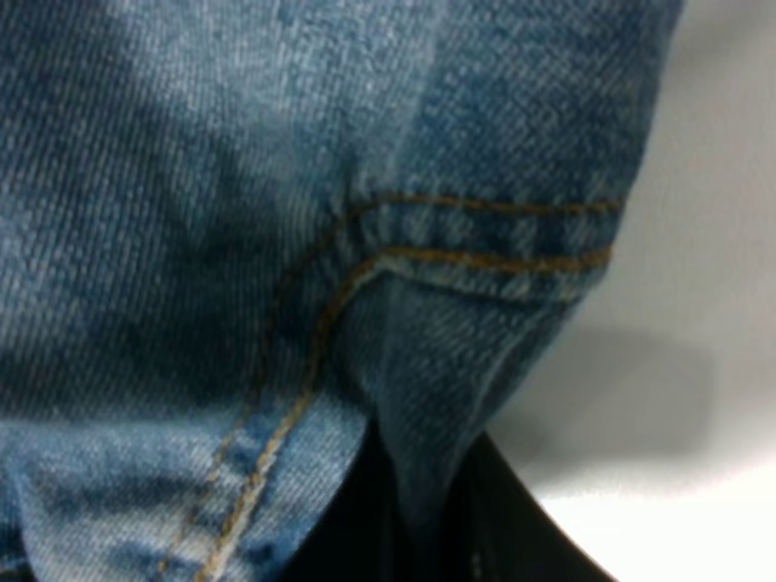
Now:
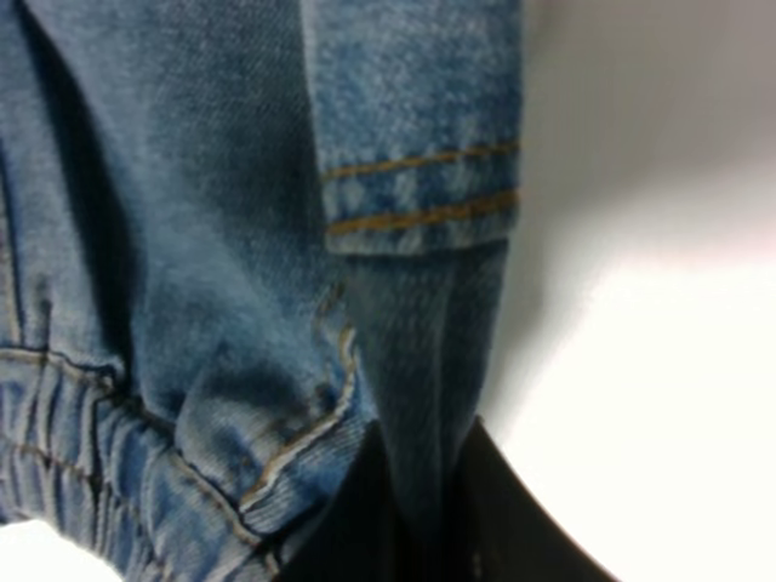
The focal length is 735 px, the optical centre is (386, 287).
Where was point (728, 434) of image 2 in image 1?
out of view
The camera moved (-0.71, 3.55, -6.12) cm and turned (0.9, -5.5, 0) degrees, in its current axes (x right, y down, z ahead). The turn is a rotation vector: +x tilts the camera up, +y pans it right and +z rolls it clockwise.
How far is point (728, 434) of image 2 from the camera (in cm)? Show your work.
In image 1: out of view, so can't triangulate
Depth: about 18.0 cm
